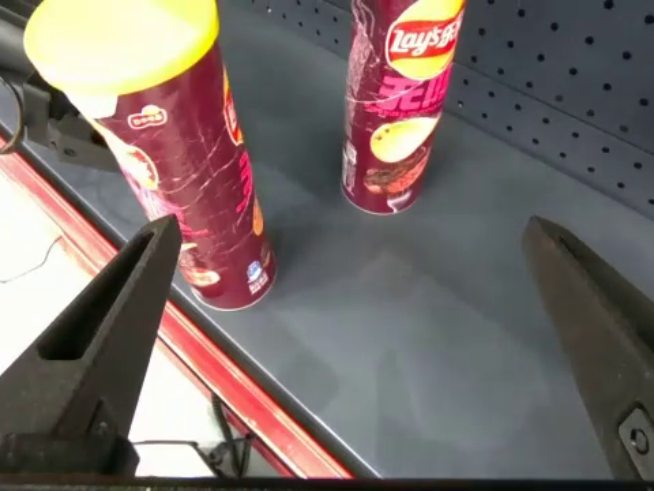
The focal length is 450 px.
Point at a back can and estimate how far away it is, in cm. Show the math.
Pixel: (406, 96)
Edges: (348, 103), (442, 108)
Apparent size = sqrt((442 - 348)^2 + (108 - 103)^2) = 94 px
Actual size: about 5.7 cm
Depth = focal length * actual size / apparent size = 450 * 5.7 / 94 = 27.3 cm
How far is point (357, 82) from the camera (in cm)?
25.9
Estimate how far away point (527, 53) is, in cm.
33.1
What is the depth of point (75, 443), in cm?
6.8
